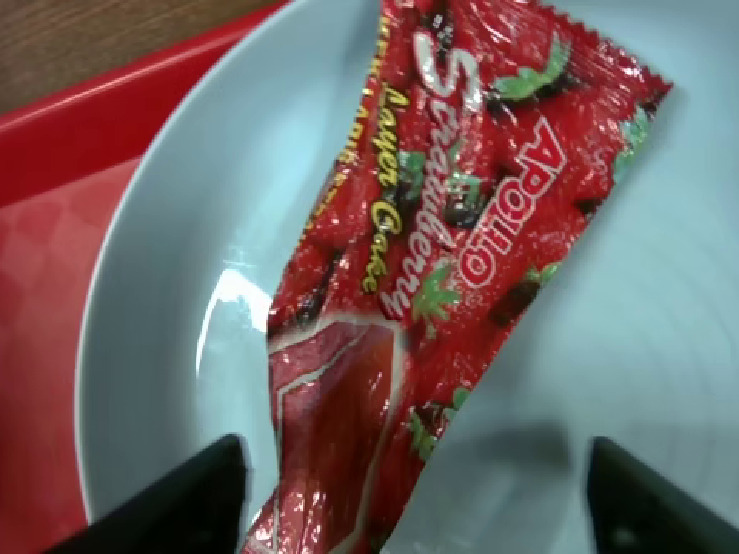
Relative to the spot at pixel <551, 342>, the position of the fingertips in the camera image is lower.
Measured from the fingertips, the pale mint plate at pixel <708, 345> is 0.062 m away.
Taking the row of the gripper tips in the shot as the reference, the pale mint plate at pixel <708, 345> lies above it.
